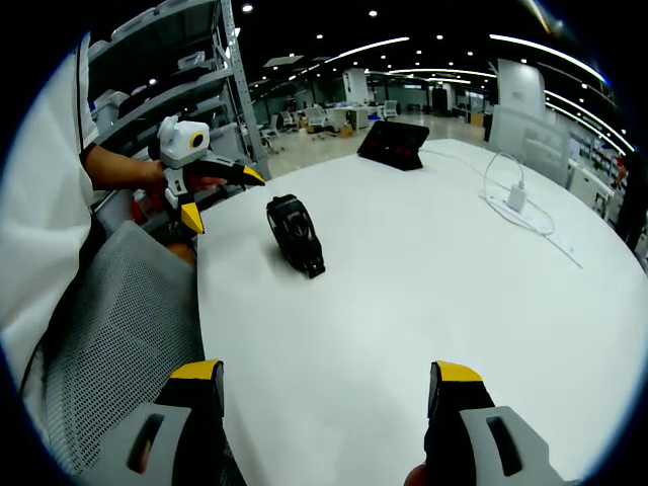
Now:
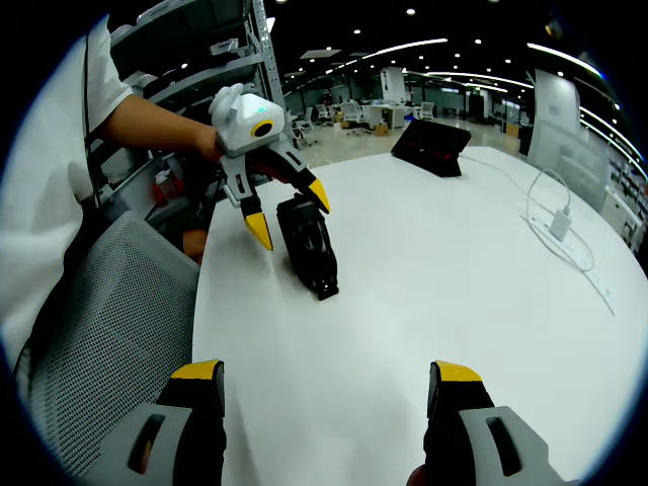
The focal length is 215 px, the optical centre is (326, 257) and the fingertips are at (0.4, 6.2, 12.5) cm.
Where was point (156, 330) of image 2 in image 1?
[164, 329]
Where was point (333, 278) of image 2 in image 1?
[320, 259]
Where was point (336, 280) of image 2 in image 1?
[322, 260]
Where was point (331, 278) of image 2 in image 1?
[318, 259]
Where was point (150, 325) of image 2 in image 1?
[156, 323]
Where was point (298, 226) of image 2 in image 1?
[287, 216]
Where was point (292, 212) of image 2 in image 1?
[280, 207]
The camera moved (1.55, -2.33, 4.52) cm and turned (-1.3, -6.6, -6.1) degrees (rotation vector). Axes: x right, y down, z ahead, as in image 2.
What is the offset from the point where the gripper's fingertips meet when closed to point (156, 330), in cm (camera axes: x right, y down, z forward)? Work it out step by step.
Same point in image 1: (164, 329)
Lens distortion: too large to triangulate
Estimated depth ≈ 19.4 cm
Right of the camera ≈ -21.2 cm
Down from the camera ≈ 9.2 cm
From the fingertips = (right, down, depth) - fingertips = (-21.2, 9.2, 19.4) - (0.4, 6.2, 12.5) = (-21.6, 3.0, 6.9) cm
Between the fingers? no
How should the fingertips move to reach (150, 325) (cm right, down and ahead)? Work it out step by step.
Same point in image 1: (156, 323)
Lens distortion: too large to triangulate
Estimated depth ≈ 18.9 cm
Right of the camera ≈ -21.8 cm
Down from the camera ≈ 8.4 cm
From the fingertips = (right, down, depth) - fingertips = (-21.8, 8.4, 18.9) - (0.4, 6.2, 12.5) = (-22.2, 2.2, 6.4) cm
Between the fingers? no
